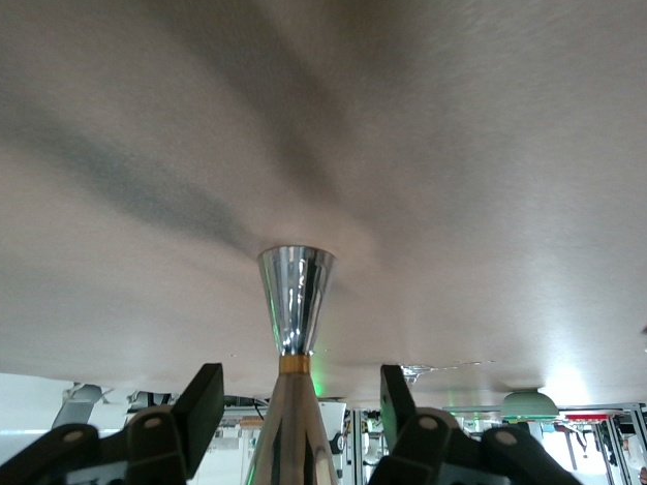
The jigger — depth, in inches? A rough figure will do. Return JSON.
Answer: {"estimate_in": 7}
